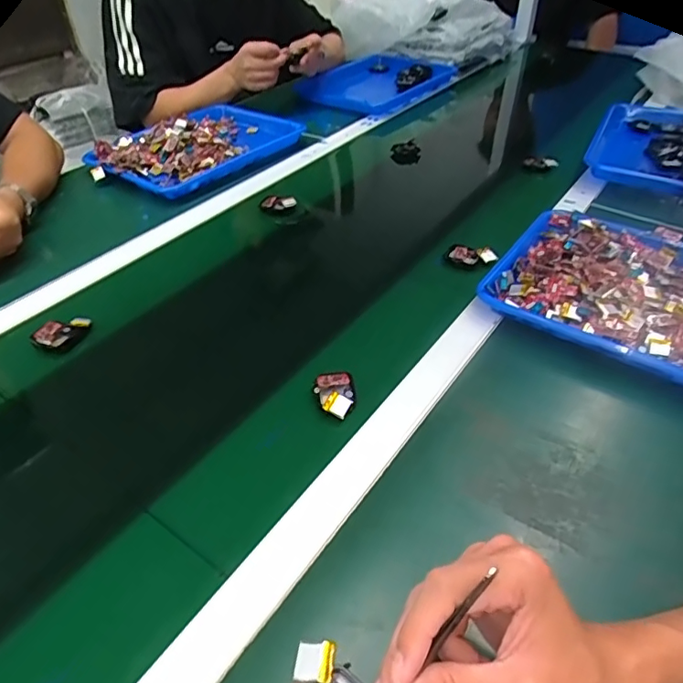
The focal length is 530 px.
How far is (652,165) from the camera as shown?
0.818m

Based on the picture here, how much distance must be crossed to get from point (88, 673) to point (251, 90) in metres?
1.002

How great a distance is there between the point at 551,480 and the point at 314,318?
1160 millimetres

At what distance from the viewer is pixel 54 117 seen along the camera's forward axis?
1954mm

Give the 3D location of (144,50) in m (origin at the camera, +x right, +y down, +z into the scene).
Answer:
(-0.393, -0.579, 1.065)

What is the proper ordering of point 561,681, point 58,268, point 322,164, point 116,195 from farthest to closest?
point 322,164, point 116,195, point 58,268, point 561,681

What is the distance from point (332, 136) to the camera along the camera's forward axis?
0.999m

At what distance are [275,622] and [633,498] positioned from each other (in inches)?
11.50

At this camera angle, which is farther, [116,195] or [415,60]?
[415,60]

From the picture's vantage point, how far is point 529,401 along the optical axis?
1.685ft

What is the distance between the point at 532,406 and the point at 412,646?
310 mm

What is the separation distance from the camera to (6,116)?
0.891 m

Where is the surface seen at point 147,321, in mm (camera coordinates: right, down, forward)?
(-453, -47, 1250)

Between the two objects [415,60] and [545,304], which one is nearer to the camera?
[545,304]

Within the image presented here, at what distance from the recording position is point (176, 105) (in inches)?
43.21

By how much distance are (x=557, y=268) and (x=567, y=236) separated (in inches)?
3.88

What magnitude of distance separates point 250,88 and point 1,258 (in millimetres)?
593

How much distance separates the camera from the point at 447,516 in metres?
0.417

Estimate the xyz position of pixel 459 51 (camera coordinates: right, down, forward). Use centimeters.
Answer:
(26.9, -66.1, 121.9)

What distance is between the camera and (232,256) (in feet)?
4.307

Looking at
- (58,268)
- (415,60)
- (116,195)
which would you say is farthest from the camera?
(415,60)

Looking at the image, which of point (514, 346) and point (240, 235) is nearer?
point (514, 346)

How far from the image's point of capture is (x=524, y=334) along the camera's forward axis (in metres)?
0.577
